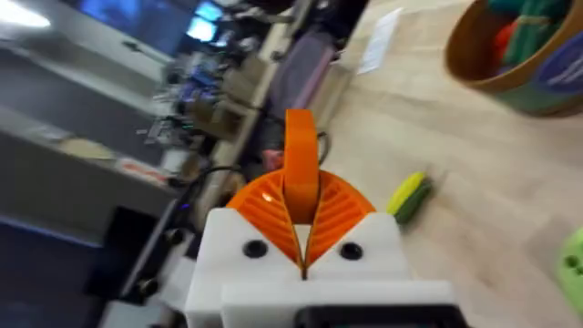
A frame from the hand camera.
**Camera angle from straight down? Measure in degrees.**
around 69°

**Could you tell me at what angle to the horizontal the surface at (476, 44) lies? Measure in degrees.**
around 81°

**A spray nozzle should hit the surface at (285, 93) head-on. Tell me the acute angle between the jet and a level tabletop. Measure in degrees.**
around 26°

